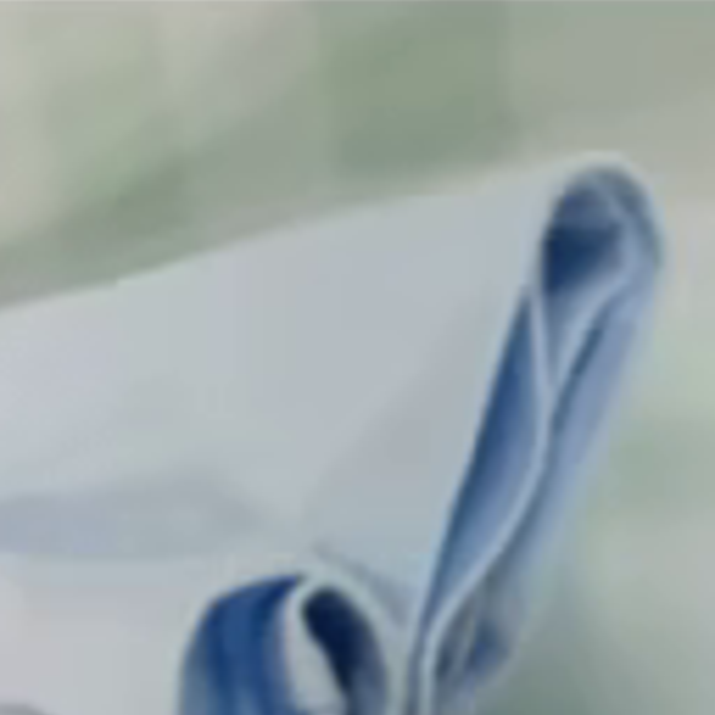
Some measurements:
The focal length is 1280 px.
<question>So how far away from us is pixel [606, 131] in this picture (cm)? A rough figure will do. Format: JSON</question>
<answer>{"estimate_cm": 25}</answer>
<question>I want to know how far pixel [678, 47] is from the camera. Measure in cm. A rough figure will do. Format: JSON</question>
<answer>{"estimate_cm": 24}</answer>
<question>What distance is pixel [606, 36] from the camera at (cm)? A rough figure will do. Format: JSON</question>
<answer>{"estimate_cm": 25}</answer>
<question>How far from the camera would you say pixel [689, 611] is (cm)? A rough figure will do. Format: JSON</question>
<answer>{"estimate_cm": 25}</answer>
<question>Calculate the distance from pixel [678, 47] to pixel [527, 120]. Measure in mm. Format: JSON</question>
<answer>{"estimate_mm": 30}</answer>
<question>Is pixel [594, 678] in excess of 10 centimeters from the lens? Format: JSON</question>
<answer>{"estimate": true}</answer>
